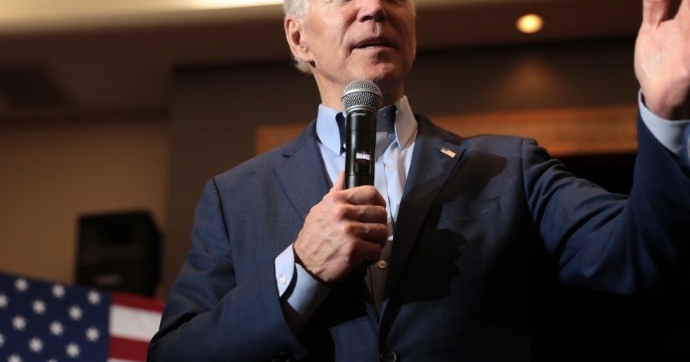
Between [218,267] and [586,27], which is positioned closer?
[218,267]

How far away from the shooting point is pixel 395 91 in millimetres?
1688

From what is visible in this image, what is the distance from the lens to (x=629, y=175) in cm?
526

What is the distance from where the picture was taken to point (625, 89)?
530 cm

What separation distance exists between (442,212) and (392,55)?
32 cm

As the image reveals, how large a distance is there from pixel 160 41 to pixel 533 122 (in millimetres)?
2016

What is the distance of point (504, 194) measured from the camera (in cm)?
153

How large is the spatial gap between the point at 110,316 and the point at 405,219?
2.67 m

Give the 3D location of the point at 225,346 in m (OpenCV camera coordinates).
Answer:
(-0.16, 0.23, 1.37)

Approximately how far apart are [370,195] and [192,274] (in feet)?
1.41

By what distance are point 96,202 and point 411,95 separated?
2101mm

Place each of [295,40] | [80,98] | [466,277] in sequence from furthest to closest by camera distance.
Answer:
1. [80,98]
2. [295,40]
3. [466,277]

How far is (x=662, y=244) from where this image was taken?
124cm

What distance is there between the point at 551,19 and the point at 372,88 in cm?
384

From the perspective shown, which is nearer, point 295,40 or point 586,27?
point 295,40

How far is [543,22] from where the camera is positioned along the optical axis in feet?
17.0

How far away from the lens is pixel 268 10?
503cm

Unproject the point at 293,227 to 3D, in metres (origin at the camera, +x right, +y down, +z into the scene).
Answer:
(-0.08, 0.07, 1.55)

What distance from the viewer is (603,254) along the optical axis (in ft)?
4.46

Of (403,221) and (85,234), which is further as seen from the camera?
(85,234)

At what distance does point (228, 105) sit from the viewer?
18.0ft

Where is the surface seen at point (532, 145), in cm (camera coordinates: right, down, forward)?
(31, -6, 164)

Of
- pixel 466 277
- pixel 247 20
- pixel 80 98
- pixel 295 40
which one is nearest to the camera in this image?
pixel 466 277
